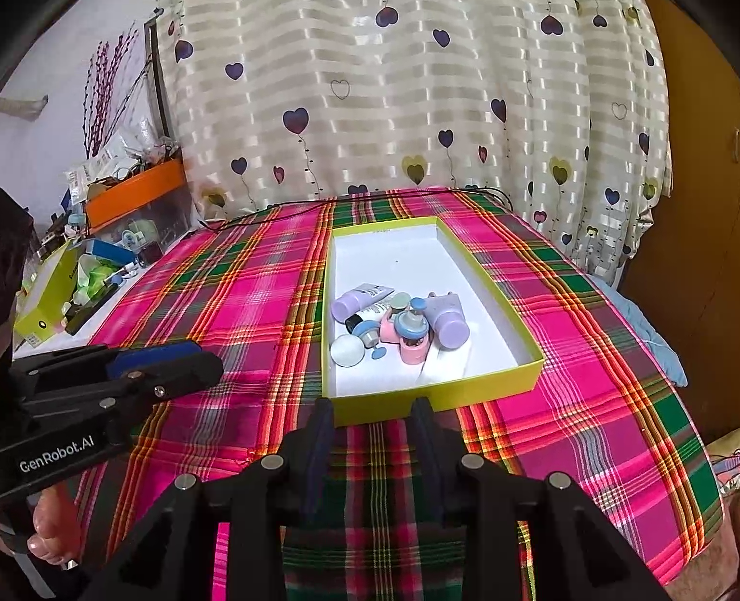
Q: Which is farther from the spot the photo was taken from, the spot at (x=540, y=151) or the spot at (x=257, y=327)?
A: The spot at (x=540, y=151)
Q: Of the spot at (x=230, y=322) and the spot at (x=262, y=172), which lies nearer to the camera?
A: The spot at (x=230, y=322)
Q: what depth is the spot at (x=608, y=400) at
A: Approx. 16.5 cm
Q: What's the length of the vector from the spot at (x=608, y=400) to the spot at (x=262, y=172)?
A: Approx. 80.1 cm
